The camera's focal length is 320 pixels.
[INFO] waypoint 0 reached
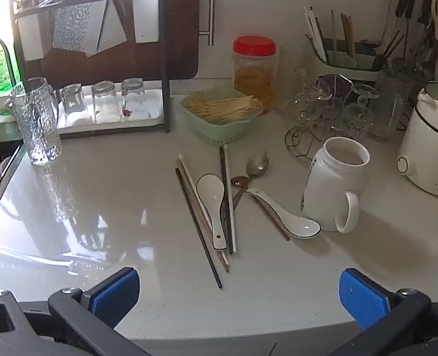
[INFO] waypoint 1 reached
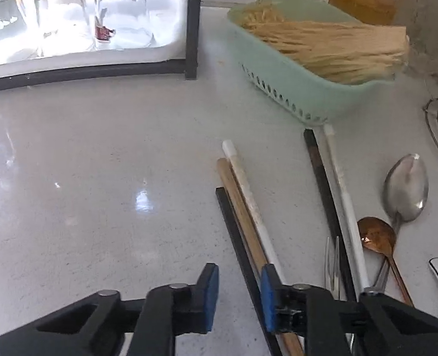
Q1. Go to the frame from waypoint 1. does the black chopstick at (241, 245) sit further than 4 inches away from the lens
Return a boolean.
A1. true

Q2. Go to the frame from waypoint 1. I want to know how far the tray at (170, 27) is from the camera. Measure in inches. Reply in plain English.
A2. The distance from the camera to the tray at (170, 27) is 12.9 inches.

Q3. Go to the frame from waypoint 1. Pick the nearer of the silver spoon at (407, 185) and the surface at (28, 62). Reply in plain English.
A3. Comparing how far the silver spoon at (407, 185) and the surface at (28, 62) are from the camera, the nearer is the silver spoon at (407, 185).

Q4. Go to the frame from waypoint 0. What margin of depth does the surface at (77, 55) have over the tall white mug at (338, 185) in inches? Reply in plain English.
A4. Along the optical axis, the surface at (77, 55) is offset behind the tall white mug at (338, 185) by 7.8 inches.

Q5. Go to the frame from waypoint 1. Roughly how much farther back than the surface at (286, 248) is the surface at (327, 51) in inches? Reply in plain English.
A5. The surface at (327, 51) is more remote from the camera than the surface at (286, 248) by 1.3 inches.

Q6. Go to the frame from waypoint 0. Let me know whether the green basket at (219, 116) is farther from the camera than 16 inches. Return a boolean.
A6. true

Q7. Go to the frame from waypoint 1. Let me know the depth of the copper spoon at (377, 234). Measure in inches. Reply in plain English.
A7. The copper spoon at (377, 234) sits 8.0 inches from the camera.

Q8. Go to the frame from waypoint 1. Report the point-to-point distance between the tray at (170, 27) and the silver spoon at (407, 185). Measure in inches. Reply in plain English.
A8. The actual distance between the tray at (170, 27) and the silver spoon at (407, 185) is close to 11.2 inches.

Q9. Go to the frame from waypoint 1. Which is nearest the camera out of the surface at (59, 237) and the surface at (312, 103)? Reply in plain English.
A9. Weighing the surface at (59, 237) against the surface at (312, 103) for camera distance, the nearer is the surface at (59, 237).

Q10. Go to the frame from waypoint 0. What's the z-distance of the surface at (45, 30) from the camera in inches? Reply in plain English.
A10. The camera is separated from the surface at (45, 30) by 19.6 inches.

